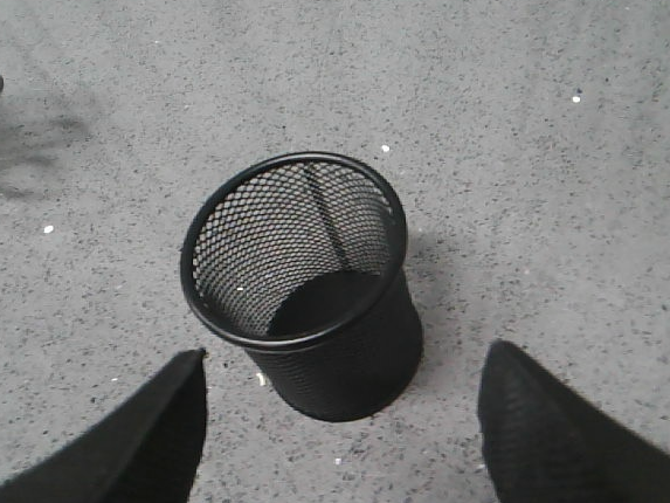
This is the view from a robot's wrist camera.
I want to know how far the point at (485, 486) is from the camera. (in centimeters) Roughly 24.6cm
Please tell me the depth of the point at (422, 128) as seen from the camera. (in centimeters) Roughly 36.7cm
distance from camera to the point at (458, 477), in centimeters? Roughly 25.0cm
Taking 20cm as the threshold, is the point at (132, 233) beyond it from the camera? Yes
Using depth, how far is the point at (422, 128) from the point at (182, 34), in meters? Roughly 0.241m
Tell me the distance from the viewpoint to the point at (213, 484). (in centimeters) Roughly 27.1cm
